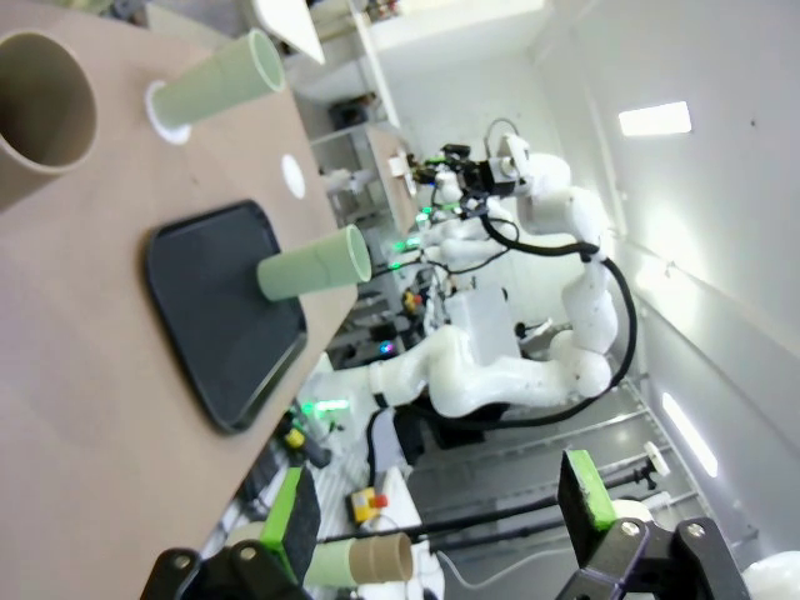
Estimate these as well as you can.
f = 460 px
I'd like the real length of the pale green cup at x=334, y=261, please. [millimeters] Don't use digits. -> One hundred seventy-nine millimetres.
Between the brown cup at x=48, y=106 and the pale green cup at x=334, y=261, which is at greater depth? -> The pale green cup.
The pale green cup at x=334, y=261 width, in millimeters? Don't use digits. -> Seventy-one millimetres.
